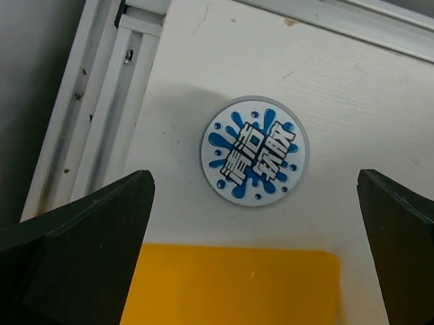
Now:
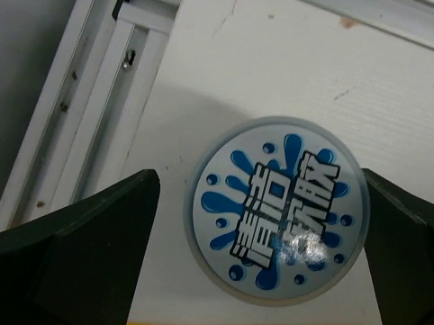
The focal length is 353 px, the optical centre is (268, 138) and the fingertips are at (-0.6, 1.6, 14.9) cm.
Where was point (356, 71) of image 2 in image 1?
[297, 57]
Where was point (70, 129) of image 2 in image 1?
[85, 112]
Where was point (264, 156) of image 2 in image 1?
[251, 119]
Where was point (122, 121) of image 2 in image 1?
[128, 102]
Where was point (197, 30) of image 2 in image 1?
[180, 33]
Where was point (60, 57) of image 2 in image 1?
[72, 59]
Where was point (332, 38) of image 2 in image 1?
[279, 34]
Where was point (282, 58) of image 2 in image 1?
[243, 51]
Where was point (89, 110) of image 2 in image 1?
[102, 96]
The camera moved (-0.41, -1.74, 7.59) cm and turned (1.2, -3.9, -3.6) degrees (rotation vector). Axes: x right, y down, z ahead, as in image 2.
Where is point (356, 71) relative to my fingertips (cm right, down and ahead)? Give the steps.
Same point in image 1: (297, 57)
Lens distortion: small
Corrected for the turn = (297, 57) rotated by (-1.2, 3.9, 3.6) degrees = (326, 67)
Shift in x = 326 - 356 = -30 px
Pixels from centre = 326 - 268 = 58 px
Depth = (focal length · move right - pixels from centre · move ahead) / shift = (353 · (-0.41) - 58 · 7.59) / (-30) = (-144.73 - 440.22) / (-30) = -584.95 / (-30) = 19.5 cm
Right of the camera = (x - centre x) · depth / focal length = (356 - 268) · 19.5 / 353 = 4.9 cm
Down from the camera = (y - centre y) · depth / focal length = (71 - 138) · 19.5 / 353 = -3.7 cm
From the fingertips = (right, down, depth) - fingertips = (4.9, -3.7, 19.5) - (-0.6, 1.6, 14.9) = (5.5, -5.3, 4.6) cm
Between the fingers? no
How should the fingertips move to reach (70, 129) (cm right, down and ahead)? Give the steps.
Same point in image 1: (85, 112)
Lens distortion: small
Corrected for the turn = (85, 112) rotated by (-1.2, 3.9, 3.6) degrees = (116, 110)
Shift in x = 116 - 70 = 46 px
Pixels from centre = 116 - 268 = -152 px
Depth = (focal length · move right - pixels from centre · move ahead) / shift = (353 · (-0.41) - (-152) · 7.59) / 46 = (-144.73 - (-1153.68)) / 46 = 1008.95 / 46 = 21.9 cm
Right of the camera = (x - centre x) · depth / focal length = (70 - 268) · 21.9 / 353 = -12.3 cm
Down from the camera = (y - centre y) · depth / focal length = (129 - 138) · 21.9 / 353 = -0.6 cm
From the fingertips = (right, down, depth) - fingertips = (-12.3, -0.6, 21.9) - (-0.6, 1.6, 14.9) = (-11.7, -2.2, 7.0) cm
Between the fingers? no
